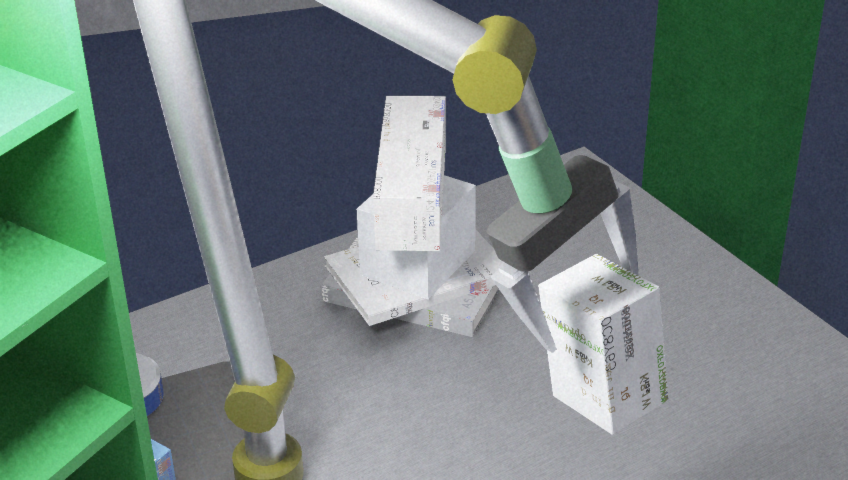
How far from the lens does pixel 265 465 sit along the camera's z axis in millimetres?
1372

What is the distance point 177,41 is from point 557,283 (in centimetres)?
37.4

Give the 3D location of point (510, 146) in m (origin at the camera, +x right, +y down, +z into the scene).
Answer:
(0.065, -0.071, 1.066)

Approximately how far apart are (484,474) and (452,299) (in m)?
0.255

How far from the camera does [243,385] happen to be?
4.315ft

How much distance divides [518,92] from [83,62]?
0.324m

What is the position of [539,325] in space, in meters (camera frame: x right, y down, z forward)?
(0.094, 0.070, 1.151)

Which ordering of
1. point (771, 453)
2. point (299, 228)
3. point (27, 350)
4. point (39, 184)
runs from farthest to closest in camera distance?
point (299, 228)
point (771, 453)
point (27, 350)
point (39, 184)

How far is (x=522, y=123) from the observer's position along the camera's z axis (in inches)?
41.37

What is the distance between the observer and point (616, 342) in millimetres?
1165

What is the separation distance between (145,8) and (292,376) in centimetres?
41.2

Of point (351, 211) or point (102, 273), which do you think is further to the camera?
point (351, 211)

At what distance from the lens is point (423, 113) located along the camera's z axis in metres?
1.593

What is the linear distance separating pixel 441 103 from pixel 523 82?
60.1 centimetres

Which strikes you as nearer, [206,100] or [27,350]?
[206,100]

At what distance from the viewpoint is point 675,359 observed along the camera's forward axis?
1.548 metres

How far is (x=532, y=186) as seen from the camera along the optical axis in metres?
1.086

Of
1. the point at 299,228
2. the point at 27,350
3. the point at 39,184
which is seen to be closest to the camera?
the point at 39,184

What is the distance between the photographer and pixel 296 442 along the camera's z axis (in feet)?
4.593

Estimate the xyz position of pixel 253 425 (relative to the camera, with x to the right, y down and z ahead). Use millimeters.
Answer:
(-161, 175, 1330)

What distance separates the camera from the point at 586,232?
174.4cm

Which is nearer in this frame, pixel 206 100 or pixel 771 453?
pixel 206 100

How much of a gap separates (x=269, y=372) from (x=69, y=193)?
0.284m
